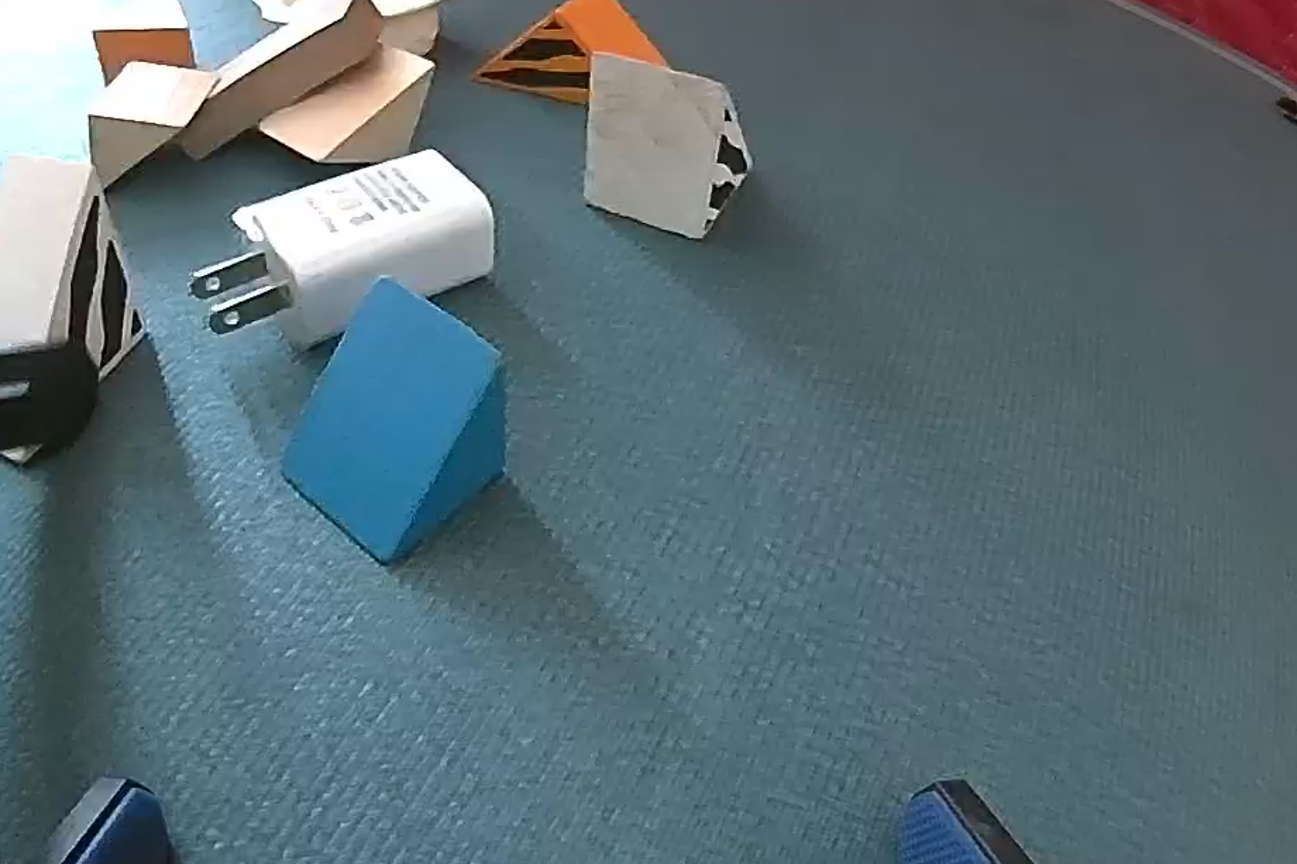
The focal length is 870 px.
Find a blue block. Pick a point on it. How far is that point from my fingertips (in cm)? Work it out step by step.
Where the fingertips would meet: pixel (534, 769), depth ≈ 12.9 cm
Blue block: pixel (398, 437), depth ≈ 13.5 cm
Forward = object depth − fingertip depth = 13.5 − 12.9 = 0.6 cm
Right of the fingertips ≈ -2.1 cm
Down from the fingertips ≈ -5.1 cm
Total distance = √(forward² + right² + down²) = √(0.6² + (-2.1)² + (-5.1)²) = 5.5 cm
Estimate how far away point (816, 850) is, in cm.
10.8
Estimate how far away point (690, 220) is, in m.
0.184
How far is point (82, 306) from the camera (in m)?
0.148
